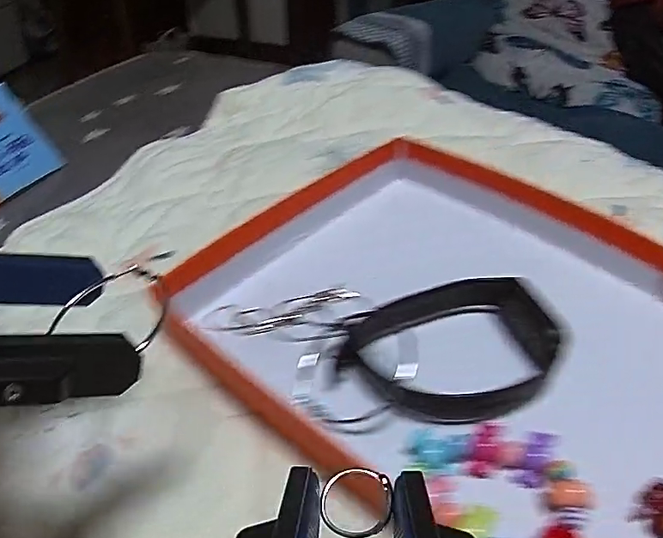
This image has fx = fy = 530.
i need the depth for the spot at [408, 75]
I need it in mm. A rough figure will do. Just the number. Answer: 463
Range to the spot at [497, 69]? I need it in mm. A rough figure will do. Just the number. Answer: 1433
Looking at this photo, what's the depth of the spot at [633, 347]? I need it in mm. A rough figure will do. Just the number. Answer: 221
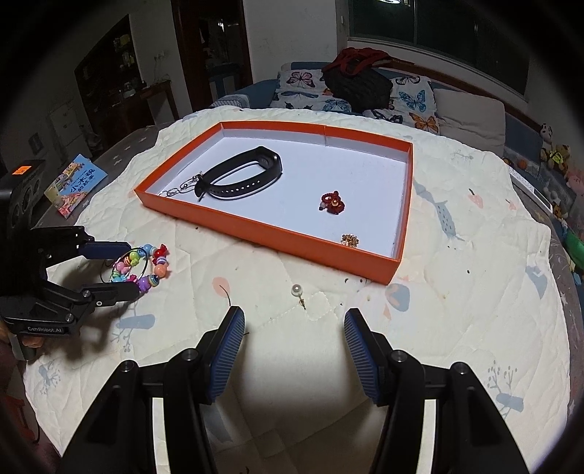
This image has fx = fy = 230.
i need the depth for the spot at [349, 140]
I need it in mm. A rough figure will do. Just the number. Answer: 259
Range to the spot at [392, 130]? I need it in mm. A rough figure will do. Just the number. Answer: 326
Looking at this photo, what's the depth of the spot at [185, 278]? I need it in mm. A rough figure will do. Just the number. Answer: 171
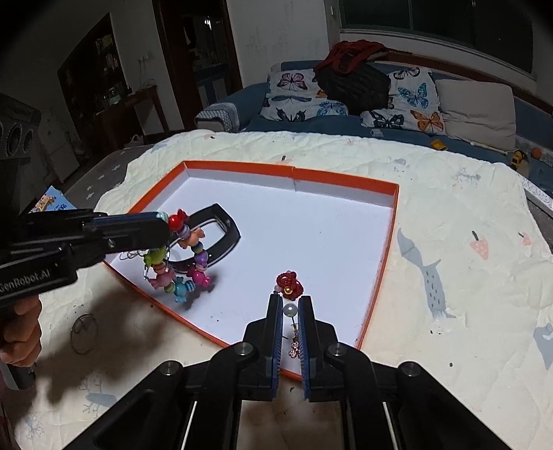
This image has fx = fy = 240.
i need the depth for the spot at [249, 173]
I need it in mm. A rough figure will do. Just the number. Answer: 294
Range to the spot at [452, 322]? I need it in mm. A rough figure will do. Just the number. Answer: 134
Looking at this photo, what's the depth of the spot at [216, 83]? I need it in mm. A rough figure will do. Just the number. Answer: 2900
